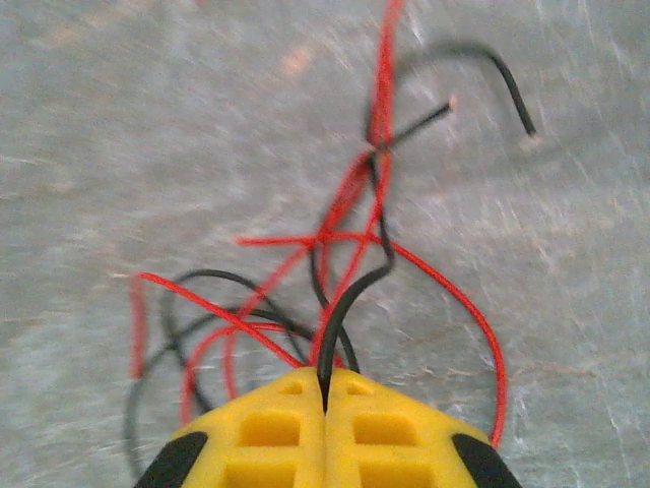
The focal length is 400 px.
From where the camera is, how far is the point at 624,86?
160 mm

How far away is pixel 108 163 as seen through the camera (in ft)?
0.749

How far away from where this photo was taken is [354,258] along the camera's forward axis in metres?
0.180

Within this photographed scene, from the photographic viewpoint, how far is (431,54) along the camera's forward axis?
0.604 ft

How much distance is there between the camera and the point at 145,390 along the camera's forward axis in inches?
7.96

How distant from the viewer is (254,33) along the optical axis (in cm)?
21.2

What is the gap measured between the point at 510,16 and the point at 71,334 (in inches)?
10.85

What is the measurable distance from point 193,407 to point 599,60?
0.240m

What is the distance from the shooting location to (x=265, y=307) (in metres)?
0.190

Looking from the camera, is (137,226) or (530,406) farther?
(137,226)

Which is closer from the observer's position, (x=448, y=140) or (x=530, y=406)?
(x=530, y=406)

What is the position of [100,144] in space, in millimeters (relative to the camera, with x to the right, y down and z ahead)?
(-135, -56, 232)

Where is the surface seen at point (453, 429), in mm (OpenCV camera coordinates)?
(20, 31, 65)

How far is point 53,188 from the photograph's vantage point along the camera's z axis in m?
0.237

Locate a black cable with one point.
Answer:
(351, 291)

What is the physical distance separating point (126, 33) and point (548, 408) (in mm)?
294

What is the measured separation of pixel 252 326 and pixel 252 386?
29 millimetres
